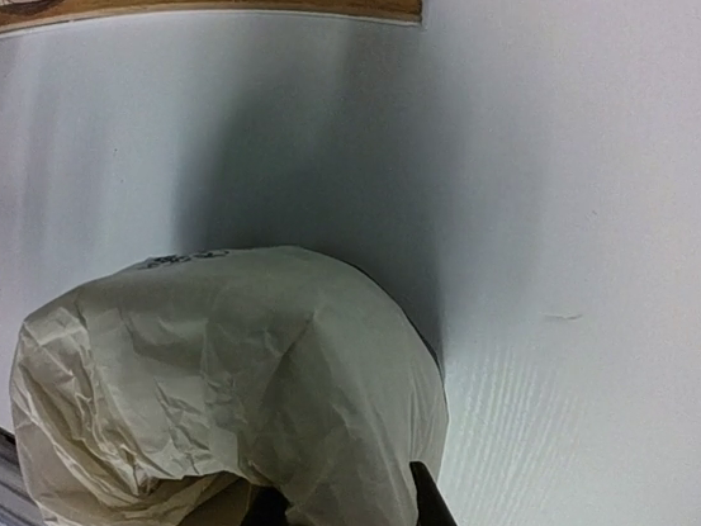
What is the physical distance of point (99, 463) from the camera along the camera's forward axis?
82 mm

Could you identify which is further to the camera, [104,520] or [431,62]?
[431,62]

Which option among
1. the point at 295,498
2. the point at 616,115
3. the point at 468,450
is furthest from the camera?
the point at 468,450

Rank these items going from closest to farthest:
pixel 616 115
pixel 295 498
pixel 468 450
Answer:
1. pixel 295 498
2. pixel 616 115
3. pixel 468 450

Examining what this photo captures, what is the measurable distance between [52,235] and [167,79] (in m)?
0.105

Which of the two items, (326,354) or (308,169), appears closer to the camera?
(326,354)

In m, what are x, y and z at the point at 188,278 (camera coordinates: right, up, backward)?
(-0.031, -0.003, -0.080)

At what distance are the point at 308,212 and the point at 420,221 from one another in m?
0.046

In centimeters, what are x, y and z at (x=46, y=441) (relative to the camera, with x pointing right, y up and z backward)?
(-7.5, -4.4, -8.3)

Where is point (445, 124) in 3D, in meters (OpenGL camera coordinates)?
(0.039, 0.057, -0.171)

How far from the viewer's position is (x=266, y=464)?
7.2 cm

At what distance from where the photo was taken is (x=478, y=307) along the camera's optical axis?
7.02 inches

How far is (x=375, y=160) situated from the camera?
0.175 metres

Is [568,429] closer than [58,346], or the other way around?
[58,346]

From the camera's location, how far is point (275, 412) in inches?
2.84

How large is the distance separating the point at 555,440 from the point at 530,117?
0.489 ft

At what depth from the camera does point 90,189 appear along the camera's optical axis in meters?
0.191

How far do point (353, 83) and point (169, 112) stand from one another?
0.281 feet

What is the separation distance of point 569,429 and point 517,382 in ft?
0.131

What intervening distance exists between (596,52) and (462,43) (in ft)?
0.207

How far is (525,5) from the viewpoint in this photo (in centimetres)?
16.0

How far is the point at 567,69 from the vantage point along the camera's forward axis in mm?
161

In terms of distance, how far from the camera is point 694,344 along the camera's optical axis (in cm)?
16.8
